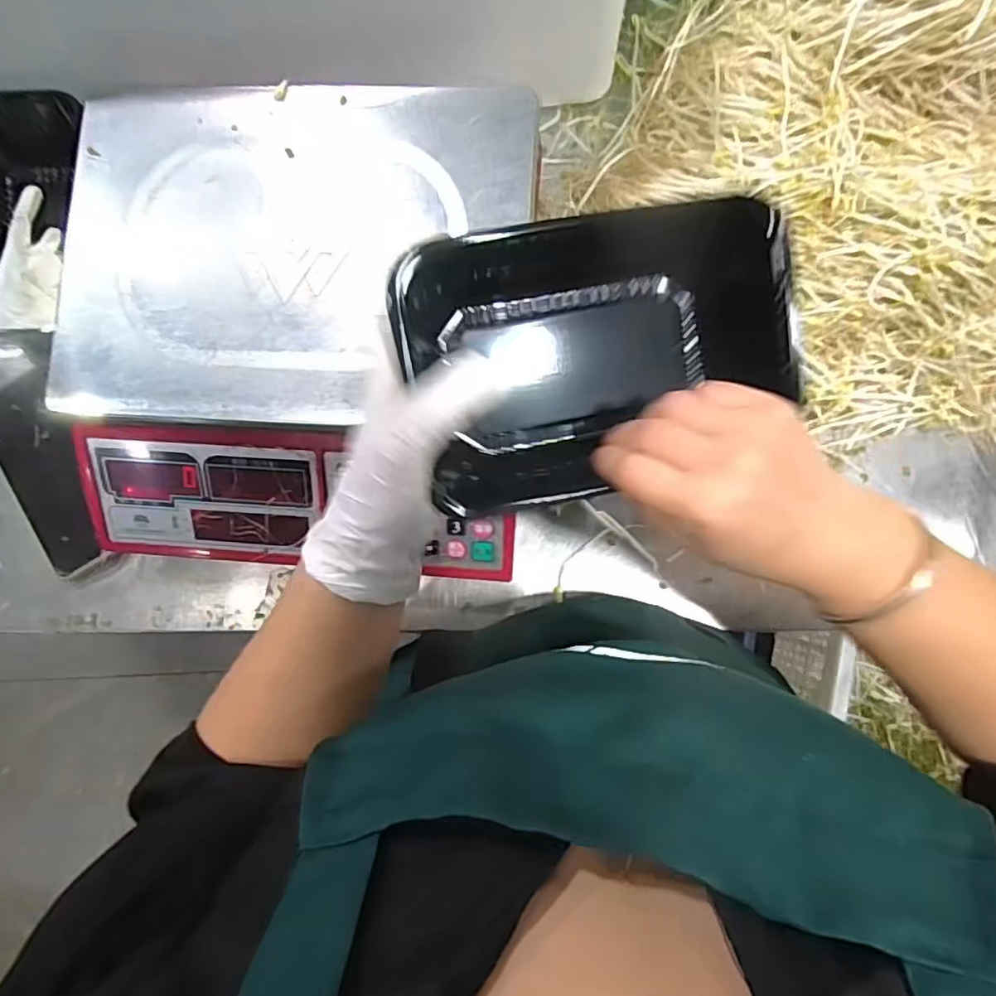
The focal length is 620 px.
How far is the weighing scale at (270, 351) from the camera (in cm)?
41.1
